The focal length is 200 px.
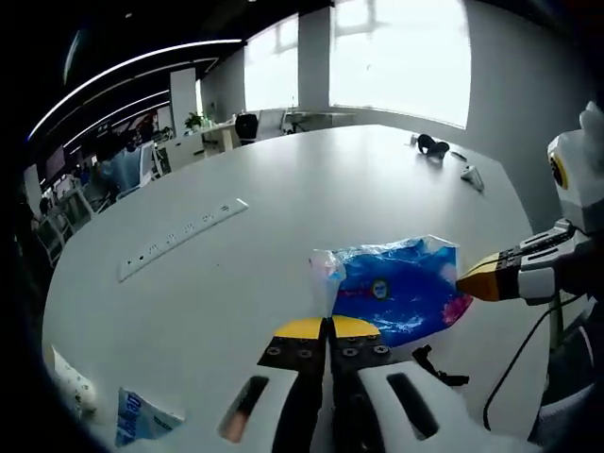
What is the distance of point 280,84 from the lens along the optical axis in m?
2.697

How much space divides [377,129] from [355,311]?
4.690ft

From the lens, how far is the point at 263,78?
2850 millimetres

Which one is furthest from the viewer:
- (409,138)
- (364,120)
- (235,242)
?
(364,120)

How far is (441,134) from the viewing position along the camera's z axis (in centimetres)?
159.6

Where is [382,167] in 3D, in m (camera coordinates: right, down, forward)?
(0.183, -0.192, 0.550)

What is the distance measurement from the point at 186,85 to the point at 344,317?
605.5 centimetres

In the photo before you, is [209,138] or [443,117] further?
[209,138]

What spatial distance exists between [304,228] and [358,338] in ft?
0.791

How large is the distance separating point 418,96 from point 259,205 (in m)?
2.174

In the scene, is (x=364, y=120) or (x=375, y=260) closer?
(x=375, y=260)

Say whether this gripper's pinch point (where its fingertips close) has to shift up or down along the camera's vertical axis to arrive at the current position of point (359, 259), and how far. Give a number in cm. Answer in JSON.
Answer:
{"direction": "up", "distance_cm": 3.0}

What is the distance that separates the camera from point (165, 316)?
0.562 ft

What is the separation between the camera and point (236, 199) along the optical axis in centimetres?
39.7

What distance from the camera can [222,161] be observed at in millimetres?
657

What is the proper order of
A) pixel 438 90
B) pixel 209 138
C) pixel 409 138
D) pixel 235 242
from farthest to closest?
pixel 209 138 > pixel 438 90 > pixel 409 138 > pixel 235 242

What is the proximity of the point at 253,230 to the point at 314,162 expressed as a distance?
353mm

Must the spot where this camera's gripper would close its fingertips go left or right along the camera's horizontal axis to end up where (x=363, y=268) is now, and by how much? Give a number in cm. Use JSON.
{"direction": "right", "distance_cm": 3.4}

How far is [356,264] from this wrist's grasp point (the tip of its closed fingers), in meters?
0.043

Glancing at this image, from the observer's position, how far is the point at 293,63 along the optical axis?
231.9 centimetres

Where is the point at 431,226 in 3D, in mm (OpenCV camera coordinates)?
(196, -11, 315)

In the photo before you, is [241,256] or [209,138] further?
[209,138]

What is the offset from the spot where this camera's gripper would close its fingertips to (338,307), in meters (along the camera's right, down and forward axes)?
(0.014, 0.000, 0.004)

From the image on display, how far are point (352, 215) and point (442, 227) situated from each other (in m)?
0.166

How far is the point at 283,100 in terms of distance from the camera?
2836mm

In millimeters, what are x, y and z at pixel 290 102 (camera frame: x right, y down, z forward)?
(-507, -2146, 2772)

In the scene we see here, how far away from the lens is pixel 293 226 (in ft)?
1.041
